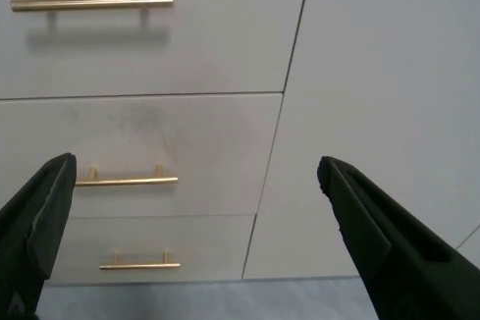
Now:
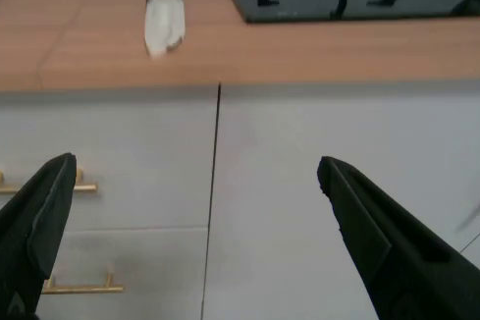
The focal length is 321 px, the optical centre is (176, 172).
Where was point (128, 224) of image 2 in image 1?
[190, 89]
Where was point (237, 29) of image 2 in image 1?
out of view
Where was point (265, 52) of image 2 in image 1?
out of view
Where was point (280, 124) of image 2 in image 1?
out of view
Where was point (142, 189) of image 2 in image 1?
[217, 29]
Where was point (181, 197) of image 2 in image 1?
[258, 46]
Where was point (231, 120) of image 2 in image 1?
out of view
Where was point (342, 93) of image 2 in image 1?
out of view
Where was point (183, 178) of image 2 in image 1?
[267, 10]
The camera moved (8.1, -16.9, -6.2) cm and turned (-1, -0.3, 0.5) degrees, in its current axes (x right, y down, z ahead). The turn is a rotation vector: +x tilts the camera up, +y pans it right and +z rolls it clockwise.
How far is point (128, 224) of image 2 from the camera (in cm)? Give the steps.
In image 1: (190, 89)
Lens distortion: small
With the camera's turn undone = (190, 89) rotated by (1, 0.3, -0.5) degrees = (191, 83)
Disparity in y = 83 - 224 = -141 px
Pixels from centre = 83 - 172 = -89 px
Depth = (focal length · move down - pixels from centre · move ahead) / disparity = (321 · (-16.9) - (-89) · (-6.2)) / (-141) = (-5424.9 - 551.8) / (-141) = -5976.7 / (-141) = 42.4 cm
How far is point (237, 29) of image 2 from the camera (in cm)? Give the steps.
In image 1: out of view, so can't triangulate
Depth ≈ 31.6 cm
